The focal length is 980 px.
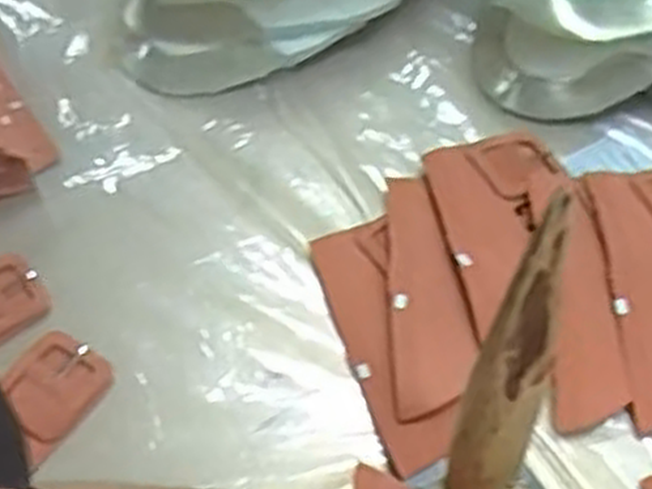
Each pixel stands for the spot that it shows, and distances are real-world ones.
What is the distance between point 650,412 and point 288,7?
318 mm

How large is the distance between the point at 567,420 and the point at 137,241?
256 millimetres

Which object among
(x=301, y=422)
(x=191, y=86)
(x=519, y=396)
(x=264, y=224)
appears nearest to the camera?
(x=519, y=396)

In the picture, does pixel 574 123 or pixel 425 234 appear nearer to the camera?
pixel 425 234

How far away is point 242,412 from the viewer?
0.499 meters

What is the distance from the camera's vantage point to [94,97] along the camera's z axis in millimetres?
618

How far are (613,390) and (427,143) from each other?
19.4cm

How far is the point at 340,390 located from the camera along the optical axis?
1.654 ft

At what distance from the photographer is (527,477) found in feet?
1.460

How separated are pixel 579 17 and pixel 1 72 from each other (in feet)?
1.175

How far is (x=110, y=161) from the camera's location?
587 millimetres

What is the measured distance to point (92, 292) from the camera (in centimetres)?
54.0

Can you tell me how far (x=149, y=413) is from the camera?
49.6 centimetres

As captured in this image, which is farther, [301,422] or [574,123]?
[574,123]

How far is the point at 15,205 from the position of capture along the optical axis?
1.897 feet

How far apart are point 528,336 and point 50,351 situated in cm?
28.3

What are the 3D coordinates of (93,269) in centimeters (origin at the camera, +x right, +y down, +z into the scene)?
(-13.0, 1.4, 55.0)

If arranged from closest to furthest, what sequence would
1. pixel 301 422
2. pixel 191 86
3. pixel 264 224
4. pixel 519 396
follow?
pixel 519 396 → pixel 301 422 → pixel 264 224 → pixel 191 86

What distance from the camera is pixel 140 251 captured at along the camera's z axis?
0.556m

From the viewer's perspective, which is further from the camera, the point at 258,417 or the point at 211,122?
the point at 211,122

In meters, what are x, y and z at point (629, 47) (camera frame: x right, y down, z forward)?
(0.176, -0.114, 0.573)

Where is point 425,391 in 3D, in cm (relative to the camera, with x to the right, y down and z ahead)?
(4.9, 7.3, 48.4)

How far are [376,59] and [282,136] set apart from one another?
3.28 inches
